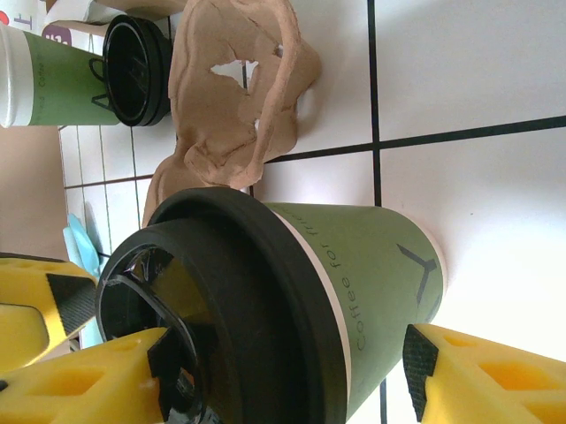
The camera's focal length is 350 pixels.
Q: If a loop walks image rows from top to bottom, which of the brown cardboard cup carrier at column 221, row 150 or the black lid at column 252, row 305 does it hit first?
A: The brown cardboard cup carrier
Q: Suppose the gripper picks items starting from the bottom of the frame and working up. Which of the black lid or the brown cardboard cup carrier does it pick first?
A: The black lid
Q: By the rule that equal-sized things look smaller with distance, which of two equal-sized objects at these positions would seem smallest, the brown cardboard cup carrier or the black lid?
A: The brown cardboard cup carrier
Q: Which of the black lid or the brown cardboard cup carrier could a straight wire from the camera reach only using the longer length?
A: The brown cardboard cup carrier
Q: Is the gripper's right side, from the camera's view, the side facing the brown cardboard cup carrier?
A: No
